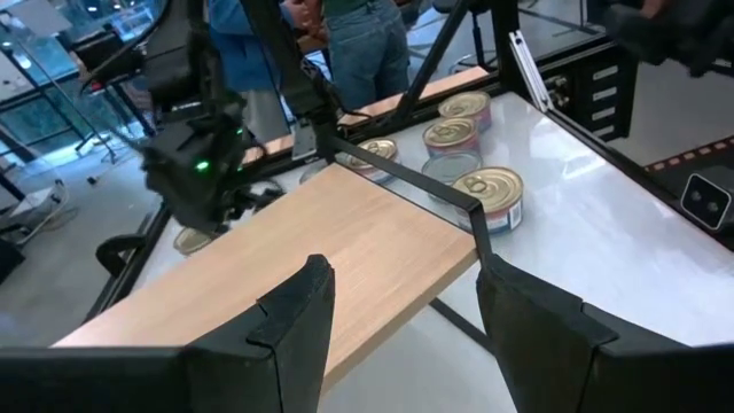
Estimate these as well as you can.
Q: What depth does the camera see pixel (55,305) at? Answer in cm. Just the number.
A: 237.3
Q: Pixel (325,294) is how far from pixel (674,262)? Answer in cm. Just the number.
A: 40.0
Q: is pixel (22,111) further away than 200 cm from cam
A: Yep
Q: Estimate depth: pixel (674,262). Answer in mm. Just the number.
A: 349
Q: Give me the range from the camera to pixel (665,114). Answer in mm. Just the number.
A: 2040
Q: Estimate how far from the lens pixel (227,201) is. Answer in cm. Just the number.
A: 43.0
